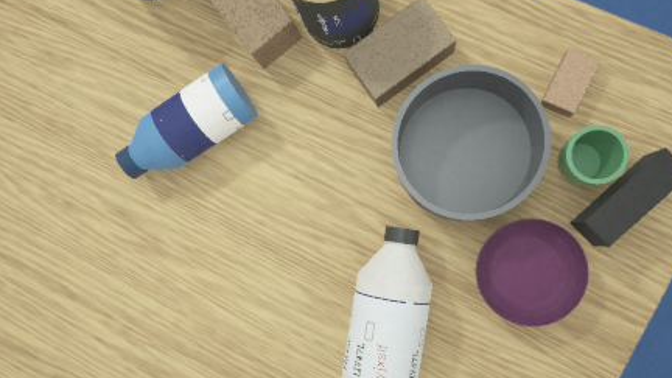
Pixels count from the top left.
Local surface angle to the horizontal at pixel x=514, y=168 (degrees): 0
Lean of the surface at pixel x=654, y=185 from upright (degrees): 90
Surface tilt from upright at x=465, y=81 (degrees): 1
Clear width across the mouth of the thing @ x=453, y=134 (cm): 12
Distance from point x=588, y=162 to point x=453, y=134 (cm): 12
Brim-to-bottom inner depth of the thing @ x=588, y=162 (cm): 4
